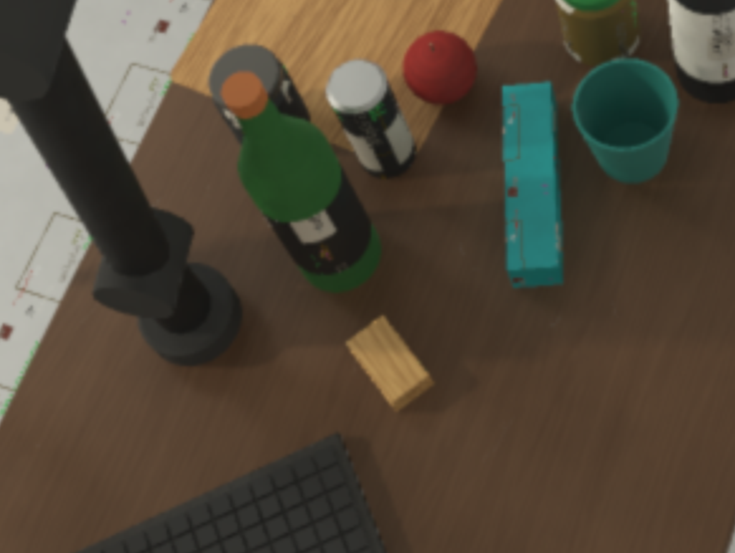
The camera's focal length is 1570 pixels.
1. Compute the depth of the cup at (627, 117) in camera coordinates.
1.39 m.
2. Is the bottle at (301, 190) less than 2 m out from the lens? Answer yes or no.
Yes.
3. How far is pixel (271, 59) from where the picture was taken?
1.39 m.
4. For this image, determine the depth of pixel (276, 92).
1.38 m.
